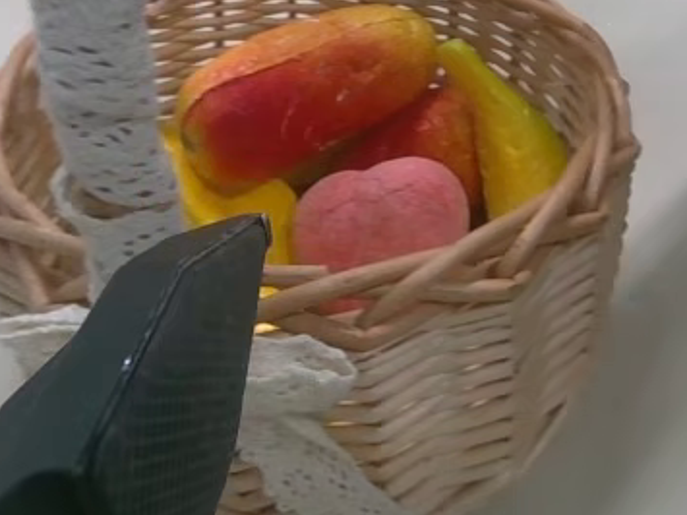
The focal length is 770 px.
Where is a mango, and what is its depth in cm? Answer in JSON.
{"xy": [302, 86], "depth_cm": 24.7}
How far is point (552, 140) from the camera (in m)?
0.28
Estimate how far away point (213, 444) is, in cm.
7.8
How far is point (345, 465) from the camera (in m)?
0.17
